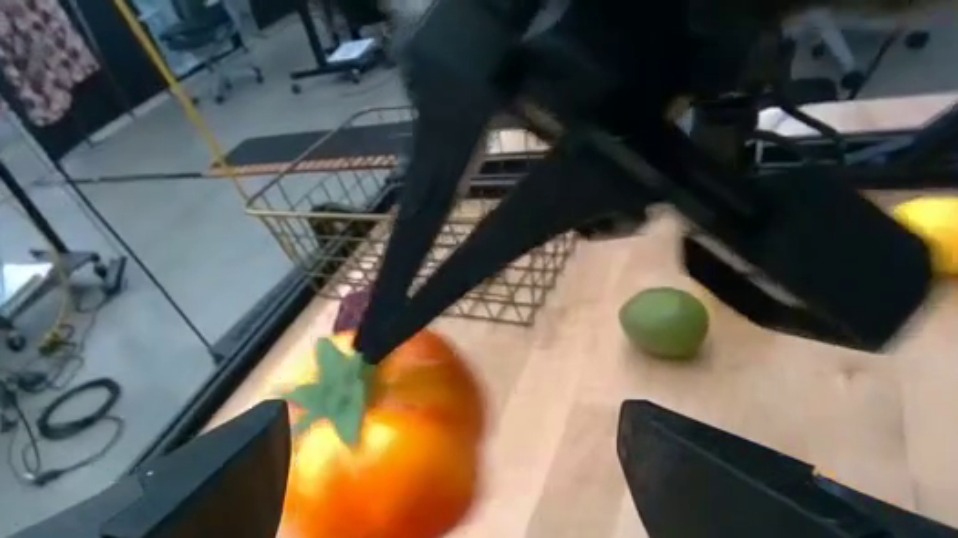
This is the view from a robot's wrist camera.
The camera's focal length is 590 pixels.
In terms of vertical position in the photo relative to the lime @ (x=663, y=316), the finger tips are further down.
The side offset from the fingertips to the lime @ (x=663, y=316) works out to 17.0 centimetres right.
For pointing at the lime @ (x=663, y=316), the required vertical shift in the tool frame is down.
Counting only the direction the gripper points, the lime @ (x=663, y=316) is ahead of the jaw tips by 29.3 centimetres.
